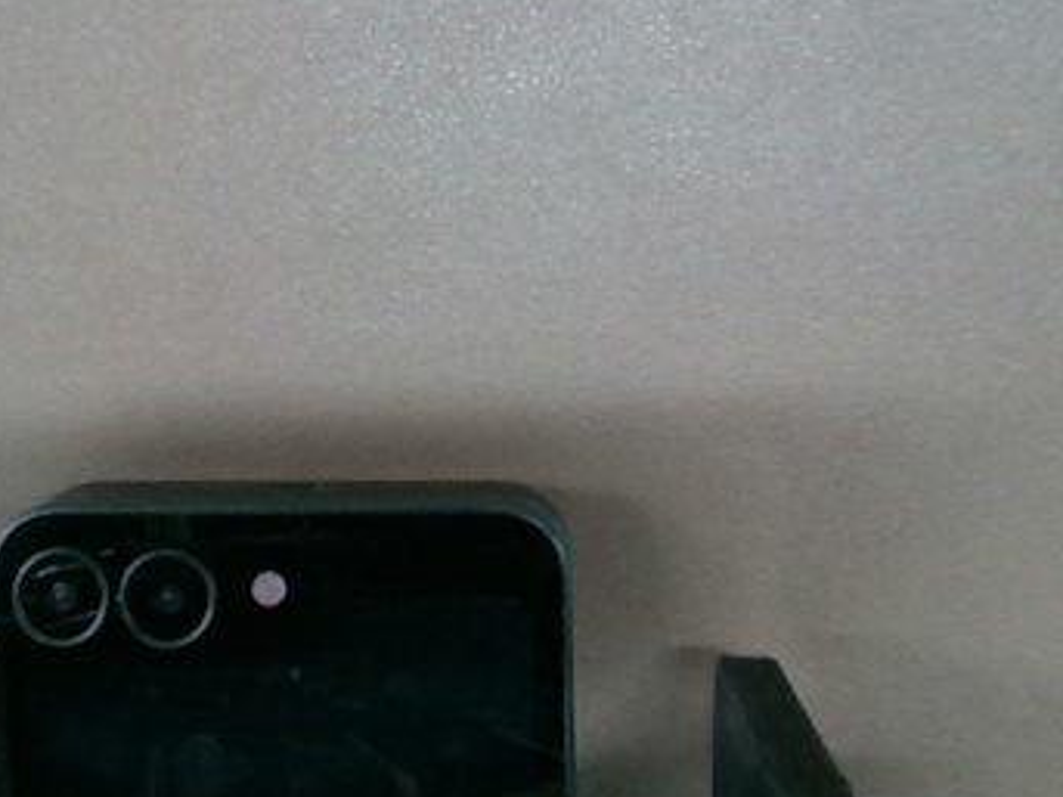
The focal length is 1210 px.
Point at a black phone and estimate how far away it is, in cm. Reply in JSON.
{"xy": [292, 696], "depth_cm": 14.1}
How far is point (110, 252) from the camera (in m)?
0.159
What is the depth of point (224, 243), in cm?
15.9
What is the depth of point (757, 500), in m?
0.155
